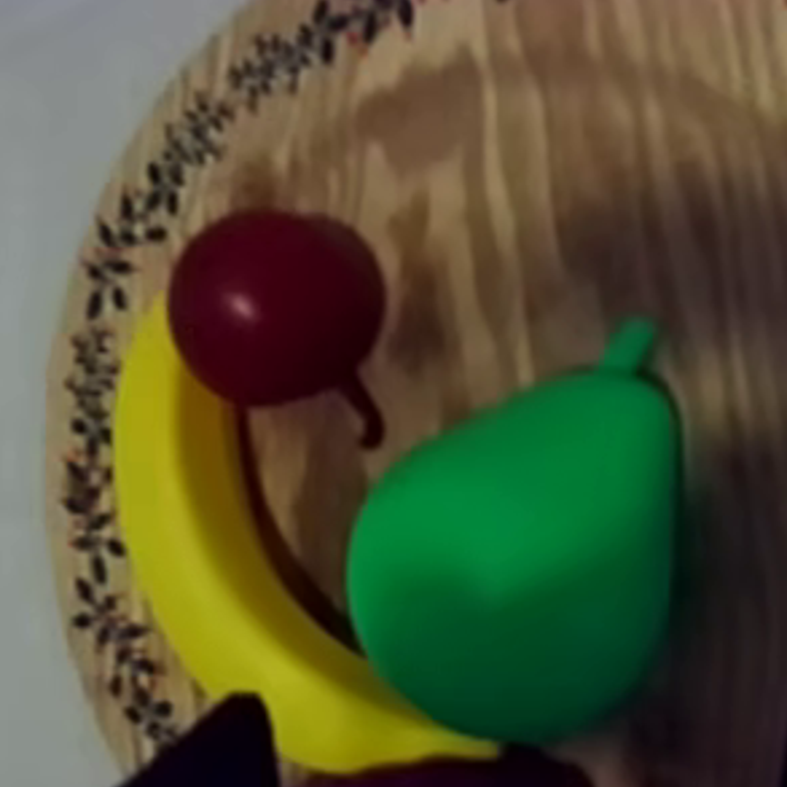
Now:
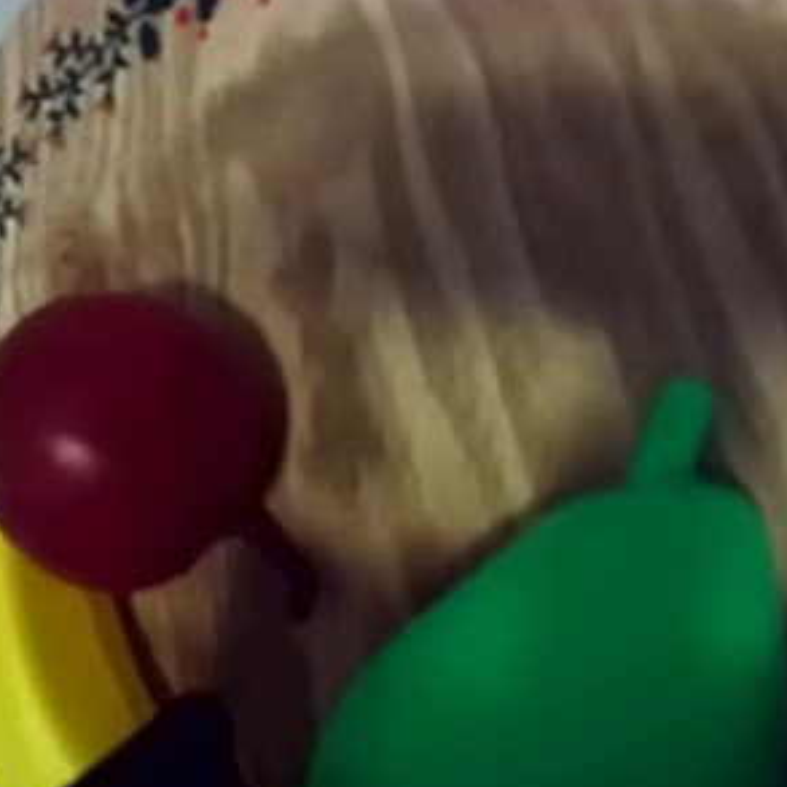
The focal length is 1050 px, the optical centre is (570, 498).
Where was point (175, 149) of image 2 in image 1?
[335, 126]
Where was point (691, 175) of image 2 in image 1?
[665, 190]
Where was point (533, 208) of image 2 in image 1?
[563, 199]
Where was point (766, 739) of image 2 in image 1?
[643, 528]
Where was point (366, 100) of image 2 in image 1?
[467, 115]
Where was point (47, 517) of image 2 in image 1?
[222, 339]
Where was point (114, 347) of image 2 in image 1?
[284, 242]
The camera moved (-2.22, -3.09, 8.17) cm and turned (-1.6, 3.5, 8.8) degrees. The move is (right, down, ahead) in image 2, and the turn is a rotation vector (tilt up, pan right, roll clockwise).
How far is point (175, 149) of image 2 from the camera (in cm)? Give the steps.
Match in image 1: (335, 126)
Lens distortion: too large to triangulate
Depth ≈ 17.2 cm
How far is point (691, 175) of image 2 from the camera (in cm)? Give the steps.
Match in image 1: (665, 190)
Lens distortion: too large to triangulate
Depth ≈ 15.1 cm
